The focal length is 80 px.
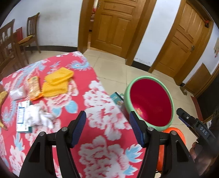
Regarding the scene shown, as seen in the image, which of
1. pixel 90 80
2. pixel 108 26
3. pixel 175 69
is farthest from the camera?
pixel 175 69

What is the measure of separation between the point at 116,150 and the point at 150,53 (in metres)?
1.40

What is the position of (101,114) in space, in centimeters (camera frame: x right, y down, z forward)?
(-1.9, 5.8, 20.5)

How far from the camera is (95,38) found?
1.40 meters

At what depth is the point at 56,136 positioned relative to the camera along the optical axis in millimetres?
60

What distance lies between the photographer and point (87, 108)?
0.21 meters

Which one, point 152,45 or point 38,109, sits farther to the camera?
point 152,45

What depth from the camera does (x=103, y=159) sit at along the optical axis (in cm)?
13.7

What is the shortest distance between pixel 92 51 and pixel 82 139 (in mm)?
1571

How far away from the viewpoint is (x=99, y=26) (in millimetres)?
1210

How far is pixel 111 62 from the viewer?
4.423 feet

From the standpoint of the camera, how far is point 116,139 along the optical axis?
17.3 centimetres

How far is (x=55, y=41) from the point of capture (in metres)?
1.14

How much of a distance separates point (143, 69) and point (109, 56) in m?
0.66

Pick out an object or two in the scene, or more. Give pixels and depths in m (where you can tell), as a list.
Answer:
- yellow knitted cloth [57, 82]: 0.200 m
- banana peel [2, 101]
- green-rimmed red bin [150, 104]: 0.445 m
- orange snack wrapper [33, 87]
- crumpled white tissue [39, 117]: 0.127 m
- red floral tabletop [104, 116]: 0.203 m

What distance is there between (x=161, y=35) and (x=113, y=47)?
0.91m

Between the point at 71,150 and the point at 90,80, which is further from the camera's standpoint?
the point at 90,80

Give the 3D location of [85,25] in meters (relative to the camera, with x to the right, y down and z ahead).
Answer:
(-0.358, -1.015, 0.974)
